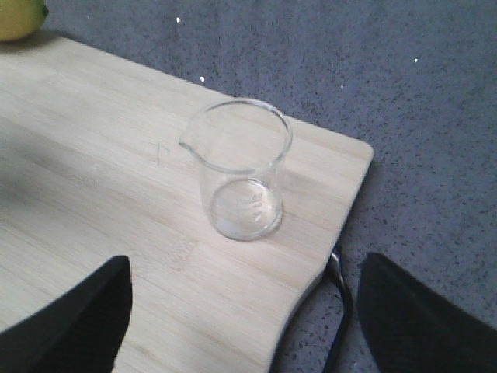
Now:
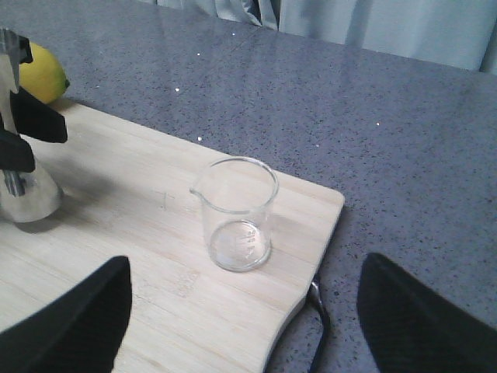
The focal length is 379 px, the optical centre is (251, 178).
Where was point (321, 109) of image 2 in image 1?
[348, 43]
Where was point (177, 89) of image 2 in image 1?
[178, 19]
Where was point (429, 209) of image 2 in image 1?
[476, 164]
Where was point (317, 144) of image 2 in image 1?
[341, 85]
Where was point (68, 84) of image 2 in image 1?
[47, 12]
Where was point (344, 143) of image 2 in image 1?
[374, 83]
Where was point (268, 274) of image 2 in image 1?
[278, 244]
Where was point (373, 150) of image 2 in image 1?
[410, 92]
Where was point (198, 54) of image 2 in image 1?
out of view
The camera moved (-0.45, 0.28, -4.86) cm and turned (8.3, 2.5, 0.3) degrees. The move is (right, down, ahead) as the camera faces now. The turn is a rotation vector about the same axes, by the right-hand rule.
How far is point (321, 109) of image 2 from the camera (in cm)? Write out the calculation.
Same point in image 1: (348, 43)
Lens distortion: small
Without the rotation = (348, 43) rotated by (-8.3, -2.5, -0.3) degrees = (327, 103)
Shift in x = 327 - 321 = 6 px, too small to triangulate
Depth by eye: about 43.6 cm
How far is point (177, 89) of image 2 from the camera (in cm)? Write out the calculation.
Same point in image 1: (178, 19)
Lens distortion: small
Without the rotation = (178, 19) rotated by (-8.3, -2.5, -0.3) degrees = (164, 80)
Shift in x = 164 - 177 = -13 px
Pixels from centre = 164 - 251 = -87 px
Depth = (focal length * move right - pixels from centre * move ahead) / shift = (379 * (-0.45) - (-87) * (-4.86)) / (-13) = (-170.55 - 422.82) / (-13) = -593.37 / (-13) = 45.6 cm
